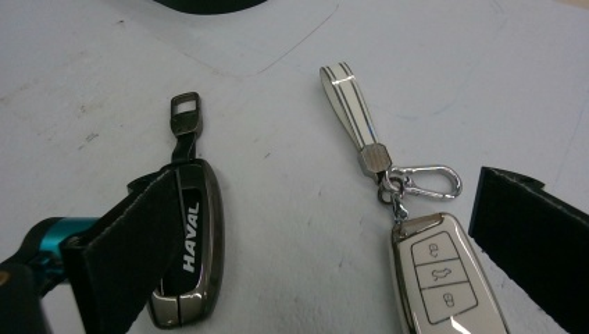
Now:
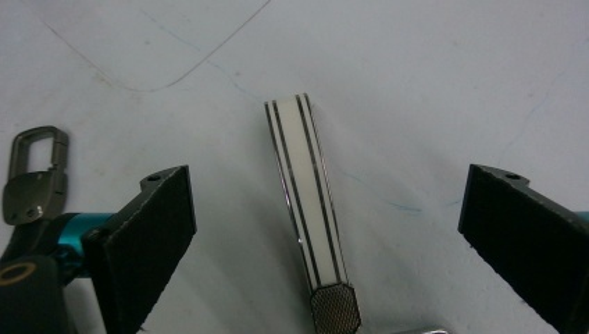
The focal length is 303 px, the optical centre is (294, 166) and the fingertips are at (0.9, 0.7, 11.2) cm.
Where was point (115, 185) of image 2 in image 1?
[232, 120]
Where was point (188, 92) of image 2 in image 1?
[270, 75]
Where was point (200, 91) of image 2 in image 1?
[277, 74]
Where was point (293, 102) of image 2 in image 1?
[338, 65]
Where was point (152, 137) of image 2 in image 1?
[251, 96]
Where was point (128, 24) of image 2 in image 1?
[229, 48]
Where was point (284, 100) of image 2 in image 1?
[333, 65]
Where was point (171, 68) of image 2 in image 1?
[258, 66]
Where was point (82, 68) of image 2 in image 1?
[204, 69]
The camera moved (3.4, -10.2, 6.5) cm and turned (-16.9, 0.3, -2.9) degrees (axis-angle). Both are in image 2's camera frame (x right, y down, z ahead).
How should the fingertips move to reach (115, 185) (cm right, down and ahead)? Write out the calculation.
Match in image 1: (232, 120)
Lens distortion: small
Without the rotation = (232, 120) rotated by (16.9, -0.3, 2.9) degrees = (229, 18)
Disparity in y = 18 - 185 = -167 px
Pixels from centre = 18 - 166 = -148 px
Depth = (focal length * move down - pixels from centre * move ahead) / disparity = (303 * (-10.2) - (-148) * 6.5) / (-167) = (-3090.6 - (-962)) / (-167) = -2128.6 / (-167) = 12.7 cm
Right of the camera = (x - centre x) * depth / focal length = (115 - 294) * 12.7 / 303 = -7.5 cm
Down from the camera = (y - centre y) * depth / focal length = (185 - 166) * 12.7 / 303 = 0.8 cm
From the fingertips = (right, down, depth) - fingertips = (-7.5, 0.8, 12.7) - (0.9, 0.7, 11.2) = (-8.4, 0.1, 1.5) cm
Would closing now pinch that exact spot? no
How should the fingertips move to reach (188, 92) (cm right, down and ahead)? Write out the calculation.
Match in image 1: (270, 75)
Lens distortion: small
Without the rotation = (270, 75) rotated by (16.9, -0.3, 2.9) degrees = (272, -37)
Disparity in y = -37 - 92 = -129 px
Pixels from centre = -37 - 166 = -203 px
Depth = (focal length * move down - pixels from centre * move ahead) / disparity = (303 * (-10.2) - (-203) * 6.5) / (-129) = (-3090.6 - (-1319.5)) / (-129) = -1771.1 / (-129) = 13.7 cm
Right of the camera = (x - centre x) * depth / focal length = (188 - 294) * 13.7 / 303 = -4.8 cm
Down from the camera = (y - centre y) * depth / focal length = (92 - 166) * 13.7 / 303 = -3.3 cm
From the fingertips = (right, down, depth) - fingertips = (-4.8, -3.3, 13.7) - (0.9, 0.7, 11.2) = (-5.7, -4.0, 2.5) cm
Would closing now pinch that exact spot? no
